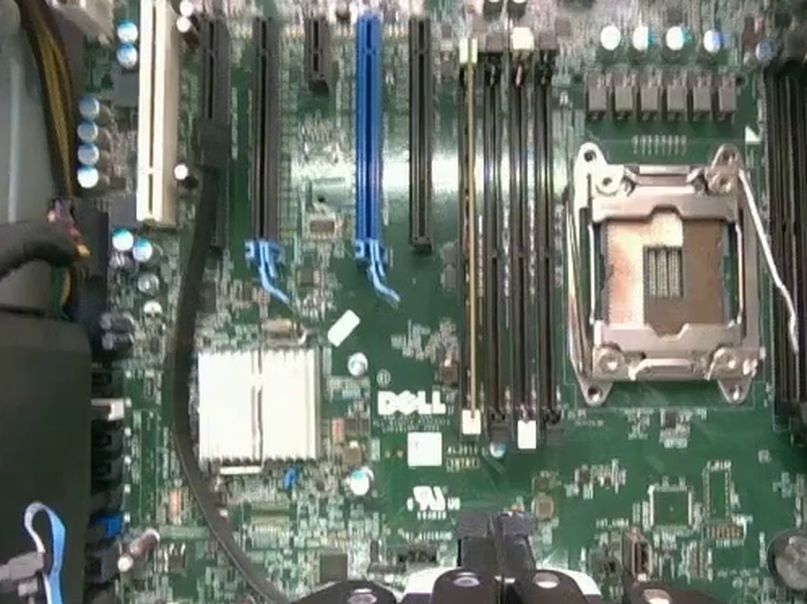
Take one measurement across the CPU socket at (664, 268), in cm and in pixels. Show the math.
Real size ~ 8.4 cm
Edge pixels: (663, 167), (666, 381)
Size in the image = sqrt((666 - 663)**2 + (381 - 167)**2) = 214 px
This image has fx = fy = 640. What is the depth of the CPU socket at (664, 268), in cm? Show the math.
Distance from the camera = focal length * real size / size in the image = 640 * 8.4 / 214 = 25.1 cm
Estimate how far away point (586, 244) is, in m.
0.25
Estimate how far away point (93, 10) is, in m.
0.24
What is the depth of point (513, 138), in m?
0.25
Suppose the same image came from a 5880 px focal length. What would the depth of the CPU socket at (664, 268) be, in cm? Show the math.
Distance from the camera = focal length * real size / size in the image = 5880 * 8.4 / 214 = 230.8 cm
